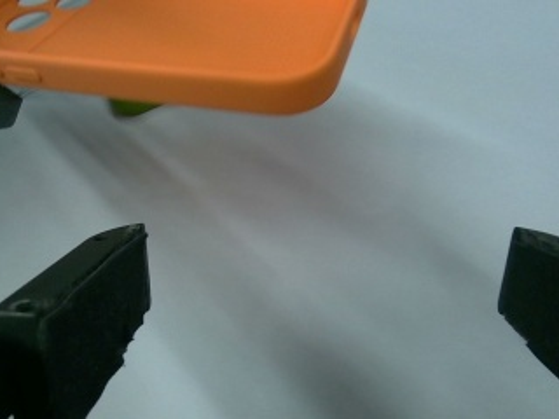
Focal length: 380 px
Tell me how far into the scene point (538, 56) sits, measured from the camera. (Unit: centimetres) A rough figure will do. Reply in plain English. Seen from the camera, point (538, 56) lies at a depth of 21 centimetres.
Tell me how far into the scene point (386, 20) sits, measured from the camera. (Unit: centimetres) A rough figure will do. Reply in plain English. Seen from the camera, point (386, 20) lies at a depth of 25 centimetres.
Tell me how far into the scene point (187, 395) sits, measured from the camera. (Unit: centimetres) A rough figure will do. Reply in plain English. Seen from the camera, point (187, 395) lies at a depth of 14 centimetres.
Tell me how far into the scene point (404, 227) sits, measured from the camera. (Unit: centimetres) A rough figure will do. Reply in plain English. Seen from the camera, point (404, 227) lies at a depth of 17 centimetres.
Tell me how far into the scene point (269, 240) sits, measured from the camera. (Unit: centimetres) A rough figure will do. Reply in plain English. Seen from the camera, point (269, 240) lies at a depth of 17 centimetres.
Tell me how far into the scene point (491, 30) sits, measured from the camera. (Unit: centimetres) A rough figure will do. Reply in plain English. Seen from the camera, point (491, 30) lies at a depth of 23 centimetres.
